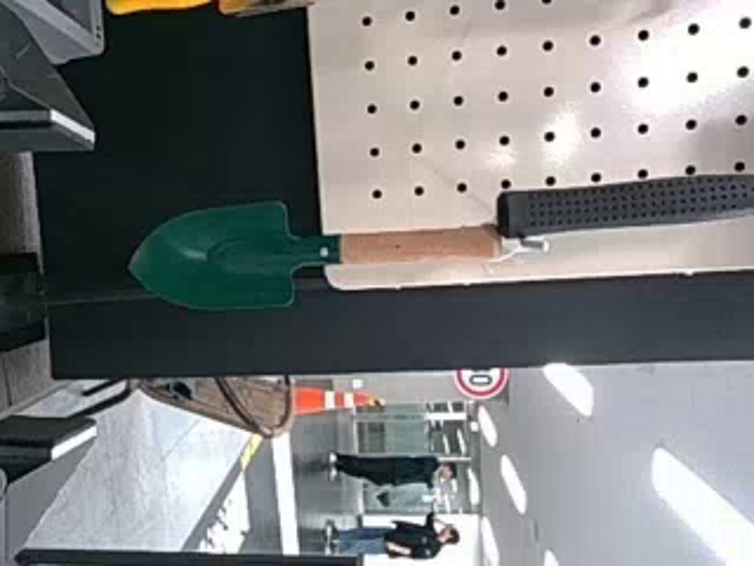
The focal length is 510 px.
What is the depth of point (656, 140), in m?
0.393
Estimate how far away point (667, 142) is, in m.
0.392
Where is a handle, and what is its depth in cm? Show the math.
Location: (712, 196)
Edge pixels: (643, 183), (647, 225)
Span in pixels = √((647 - 643)² + (225 - 183)²) = 42 px
Physical span ≈ 2.5 cm
Distance from the camera = focal length × physical span / span in pixels = 510 × 2.5 / 42 = 30.4 cm
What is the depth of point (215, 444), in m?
2.777
